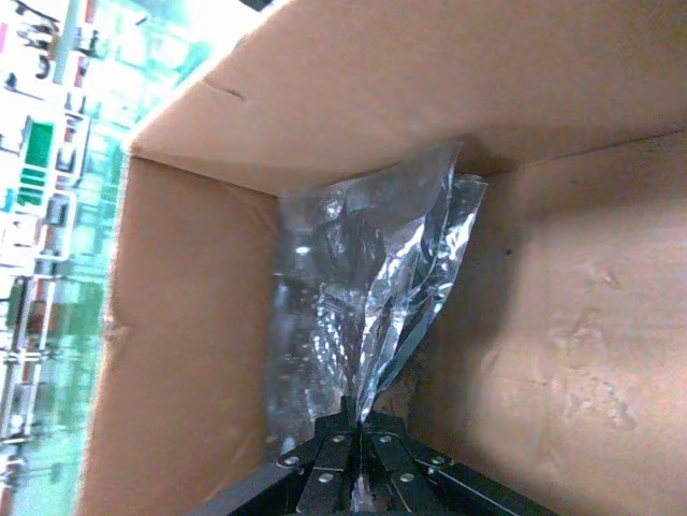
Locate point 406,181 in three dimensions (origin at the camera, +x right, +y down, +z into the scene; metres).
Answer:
(0.032, -0.036, 0.204)

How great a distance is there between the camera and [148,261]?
243 millimetres

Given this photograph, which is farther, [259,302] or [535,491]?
[259,302]

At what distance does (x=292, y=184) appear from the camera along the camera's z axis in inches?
10.84

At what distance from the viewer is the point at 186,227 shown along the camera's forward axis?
0.857 ft

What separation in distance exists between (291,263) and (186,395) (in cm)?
10.3

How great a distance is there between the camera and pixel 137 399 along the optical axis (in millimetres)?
235

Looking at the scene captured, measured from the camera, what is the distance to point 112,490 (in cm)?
22.4

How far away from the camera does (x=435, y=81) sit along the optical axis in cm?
14.9

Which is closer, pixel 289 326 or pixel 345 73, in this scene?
pixel 345 73

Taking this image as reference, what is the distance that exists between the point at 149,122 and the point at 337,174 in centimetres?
10.5

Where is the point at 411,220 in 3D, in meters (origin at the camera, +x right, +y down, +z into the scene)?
(0.032, -0.016, 0.193)

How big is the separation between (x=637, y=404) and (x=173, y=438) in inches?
9.31

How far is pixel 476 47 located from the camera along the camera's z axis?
0.421ft

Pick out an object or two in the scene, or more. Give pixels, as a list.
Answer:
- packaging (365, 291)

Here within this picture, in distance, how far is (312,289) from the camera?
0.25m

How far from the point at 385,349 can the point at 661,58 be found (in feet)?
0.45
